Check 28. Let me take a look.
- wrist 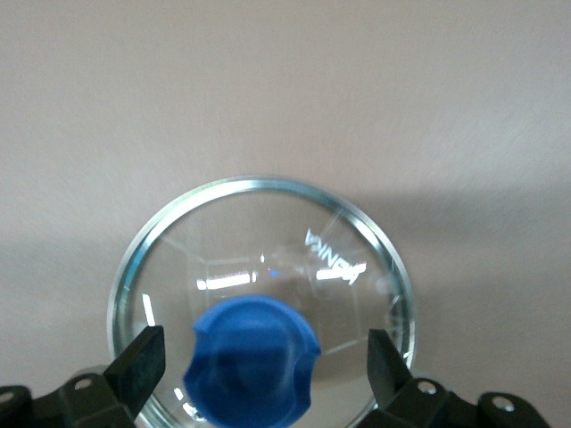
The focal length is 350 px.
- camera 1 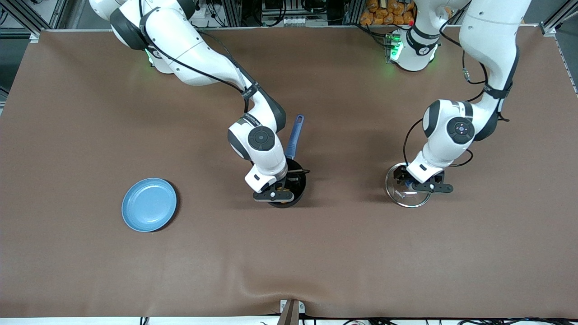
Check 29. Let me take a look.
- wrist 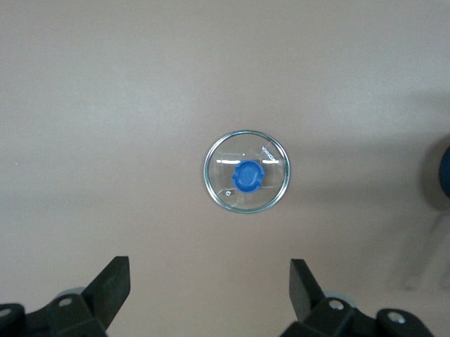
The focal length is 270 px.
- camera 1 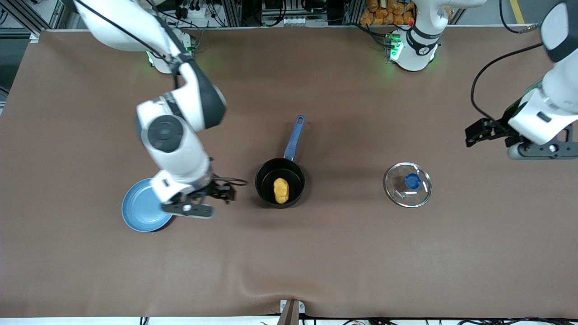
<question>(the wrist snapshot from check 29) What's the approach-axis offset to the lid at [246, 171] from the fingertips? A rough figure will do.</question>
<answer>344 millimeters.</answer>
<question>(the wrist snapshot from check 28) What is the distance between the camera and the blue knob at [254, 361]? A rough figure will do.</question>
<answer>146 millimeters.</answer>
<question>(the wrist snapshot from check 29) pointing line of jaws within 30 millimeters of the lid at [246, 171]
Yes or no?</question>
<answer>No.</answer>
